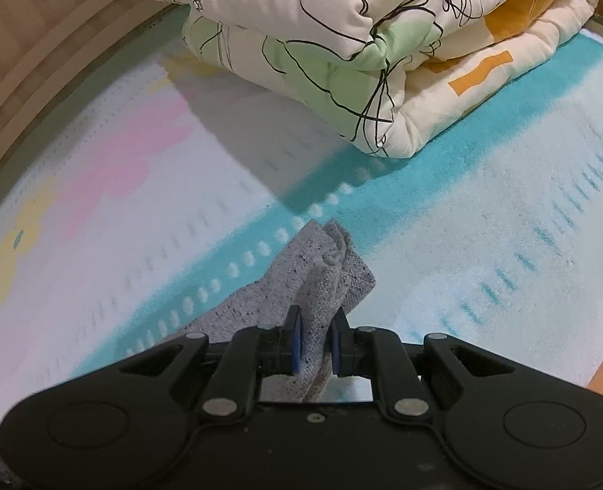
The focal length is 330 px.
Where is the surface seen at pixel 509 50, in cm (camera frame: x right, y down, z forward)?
(24.9, -23.7, 28.2)

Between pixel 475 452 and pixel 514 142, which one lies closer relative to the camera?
pixel 475 452

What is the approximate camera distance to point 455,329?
22.3 centimetres

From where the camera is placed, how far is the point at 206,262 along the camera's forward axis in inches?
10.74

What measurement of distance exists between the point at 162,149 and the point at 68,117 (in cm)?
56.4

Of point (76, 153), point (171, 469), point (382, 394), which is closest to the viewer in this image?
point (171, 469)

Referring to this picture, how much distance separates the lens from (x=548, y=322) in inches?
7.94

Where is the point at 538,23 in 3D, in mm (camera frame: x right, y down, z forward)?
(323, -307, 278)

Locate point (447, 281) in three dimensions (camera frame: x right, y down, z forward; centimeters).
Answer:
(11.6, 3.0, 24.2)

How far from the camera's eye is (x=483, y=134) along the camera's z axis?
285 mm

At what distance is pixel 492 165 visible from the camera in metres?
0.27

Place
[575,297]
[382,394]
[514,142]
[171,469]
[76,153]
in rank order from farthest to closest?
[76,153], [514,142], [575,297], [382,394], [171,469]

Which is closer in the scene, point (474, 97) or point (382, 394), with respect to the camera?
point (382, 394)

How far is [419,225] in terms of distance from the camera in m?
0.27

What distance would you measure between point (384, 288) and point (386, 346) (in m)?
0.17

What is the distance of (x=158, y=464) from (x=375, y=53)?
0.23 meters

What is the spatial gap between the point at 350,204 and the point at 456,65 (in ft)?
0.65

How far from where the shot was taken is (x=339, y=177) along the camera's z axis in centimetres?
30.2

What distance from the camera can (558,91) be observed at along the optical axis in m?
0.28

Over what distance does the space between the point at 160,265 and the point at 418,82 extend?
311 mm

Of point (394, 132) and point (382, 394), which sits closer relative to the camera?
point (382, 394)

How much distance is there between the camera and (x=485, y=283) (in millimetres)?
231

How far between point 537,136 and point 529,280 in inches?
6.50
